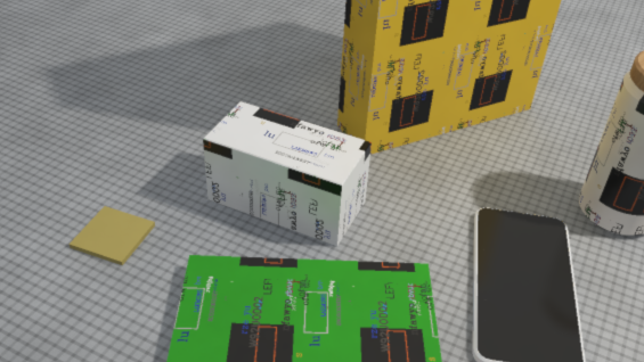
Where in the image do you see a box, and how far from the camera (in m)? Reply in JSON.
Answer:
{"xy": [287, 171], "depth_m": 0.543}

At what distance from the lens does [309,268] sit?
0.53 m

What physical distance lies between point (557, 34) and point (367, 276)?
48.8 centimetres

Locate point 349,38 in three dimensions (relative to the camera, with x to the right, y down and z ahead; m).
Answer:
(0.024, -0.127, 0.621)

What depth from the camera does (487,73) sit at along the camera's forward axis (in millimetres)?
667

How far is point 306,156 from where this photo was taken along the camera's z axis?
1.805 feet

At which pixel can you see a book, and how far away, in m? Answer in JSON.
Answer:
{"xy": [306, 340], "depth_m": 0.483}

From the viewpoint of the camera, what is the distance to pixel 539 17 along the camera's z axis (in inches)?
25.66

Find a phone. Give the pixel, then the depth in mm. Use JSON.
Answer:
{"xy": [526, 296], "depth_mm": 528}

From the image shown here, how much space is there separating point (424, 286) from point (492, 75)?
0.25 metres

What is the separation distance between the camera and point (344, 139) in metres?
0.57

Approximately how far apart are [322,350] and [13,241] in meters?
0.27

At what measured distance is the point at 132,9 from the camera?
2.824 ft

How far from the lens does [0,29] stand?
811 mm

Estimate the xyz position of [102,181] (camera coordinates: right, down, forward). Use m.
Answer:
(-0.194, 0.000, 0.619)

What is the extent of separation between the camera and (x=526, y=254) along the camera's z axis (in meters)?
0.56
